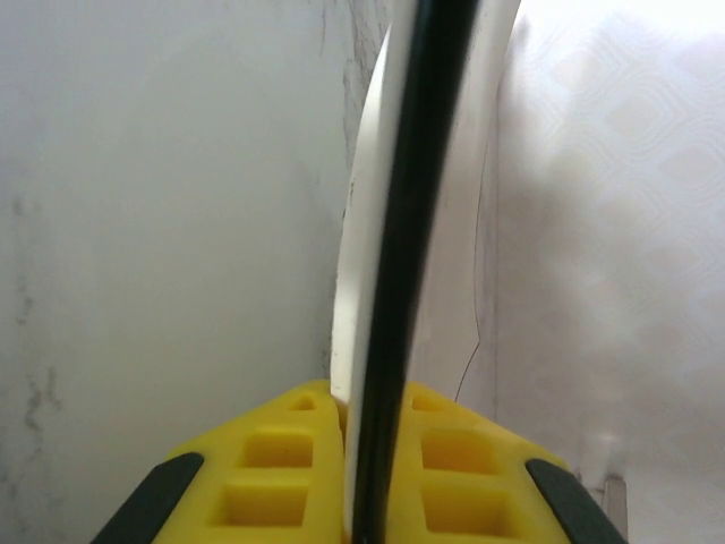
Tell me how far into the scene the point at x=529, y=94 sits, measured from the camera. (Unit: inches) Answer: 12.3 inches
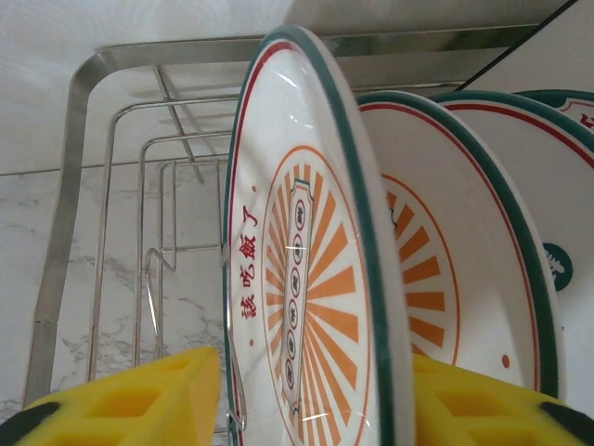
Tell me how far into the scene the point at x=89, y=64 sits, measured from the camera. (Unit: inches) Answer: 7.0 inches
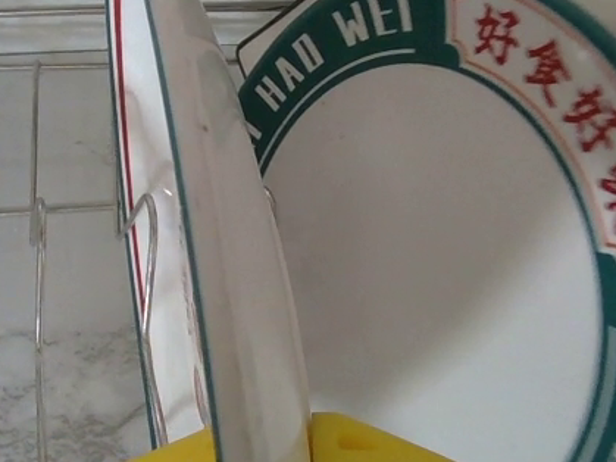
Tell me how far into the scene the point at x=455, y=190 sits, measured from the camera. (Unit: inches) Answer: 5.9 inches
